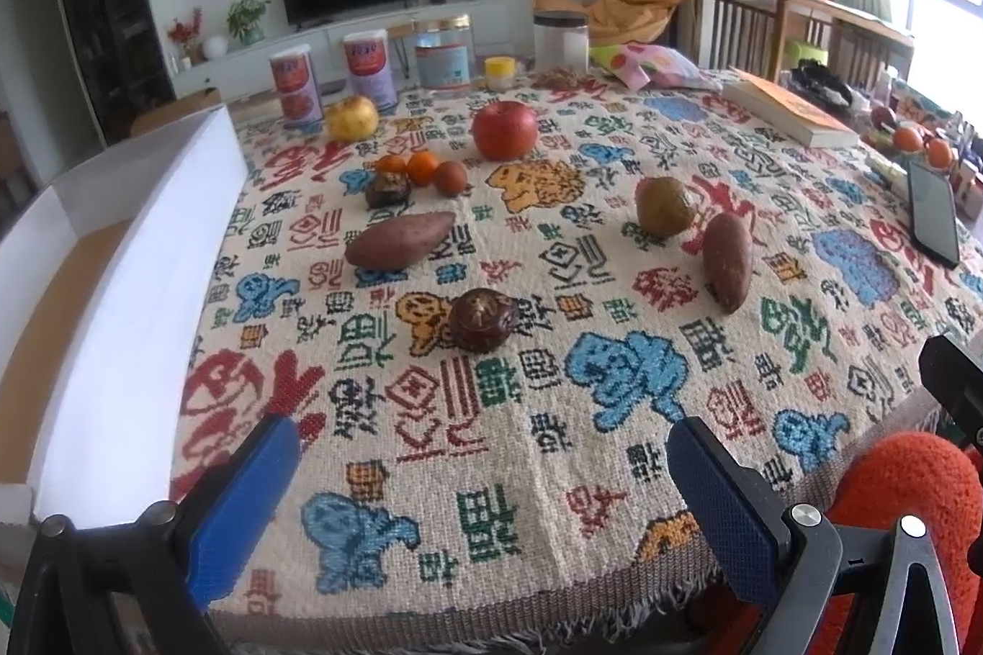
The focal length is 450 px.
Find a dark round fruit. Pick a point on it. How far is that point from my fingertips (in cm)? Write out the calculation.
Where the fingertips would meet: at (479, 407), depth ≈ 13.1 cm
Dark round fruit: at (483, 321), depth ≈ 25.5 cm
Ahead = object depth - fingertip depth = 25.5 - 13.1 = 12.4 cm
Right of the fingertips ≈ 0.2 cm
Down from the fingertips ≈ -1.8 cm
Total distance = √(ahead² + right² + down²) = √(12.4² + 0.2² + (-1.8)²) = 12.5 cm
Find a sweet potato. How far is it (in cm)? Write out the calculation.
Position in the image: (400, 240)
Edge pixels: (345, 252), (447, 236)
Span in pixels = √((447 - 345)² + (252 - 236)²) = 103 px
Real span ≈ 7.6 cm
Distance = focal length · real span / span in pixels = 450 · 7.6 / 103 = 33.2 cm
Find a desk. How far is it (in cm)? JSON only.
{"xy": [631, 413], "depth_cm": 22.3}
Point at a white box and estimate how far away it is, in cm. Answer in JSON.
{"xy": [127, 276], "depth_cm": 20.8}
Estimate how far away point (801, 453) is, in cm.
18.8
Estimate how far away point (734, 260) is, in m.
0.265
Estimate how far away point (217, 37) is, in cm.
220.3
